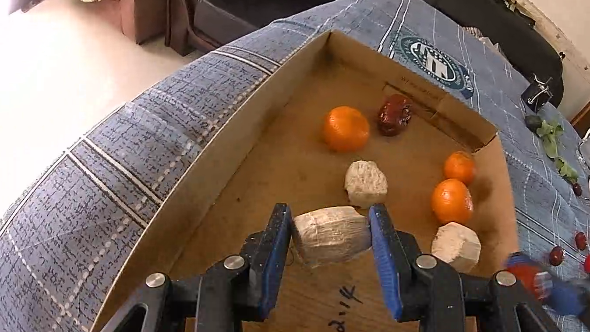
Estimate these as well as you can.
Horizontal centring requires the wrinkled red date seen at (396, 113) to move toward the left.
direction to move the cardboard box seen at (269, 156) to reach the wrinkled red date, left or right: right
